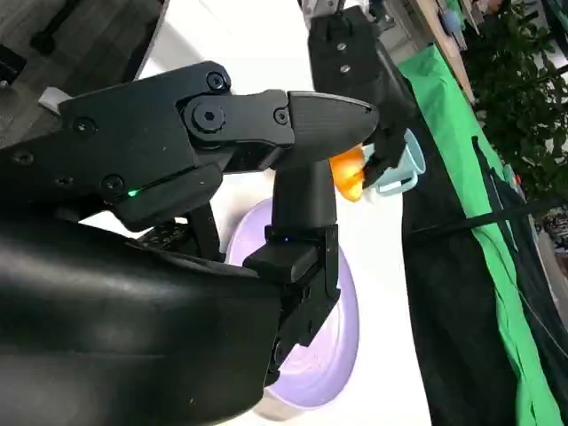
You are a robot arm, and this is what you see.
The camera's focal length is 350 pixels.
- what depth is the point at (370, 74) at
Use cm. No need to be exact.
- Along the camera's viewing axis, the point at (370, 74) is 21 cm out.
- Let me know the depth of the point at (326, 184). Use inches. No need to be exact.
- From where the picture was taken, the point at (326, 184) is about 4 in away.
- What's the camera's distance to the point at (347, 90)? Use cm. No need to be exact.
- Relative to the camera, the point at (347, 90) sits at a depth of 21 cm.
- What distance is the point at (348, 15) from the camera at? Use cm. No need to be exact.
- The z-distance from the camera to the point at (348, 15) is 23 cm.
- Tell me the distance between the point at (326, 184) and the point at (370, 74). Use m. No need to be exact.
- In the real scene, the point at (326, 184) and the point at (370, 74) are separated by 0.14 m, point to point.
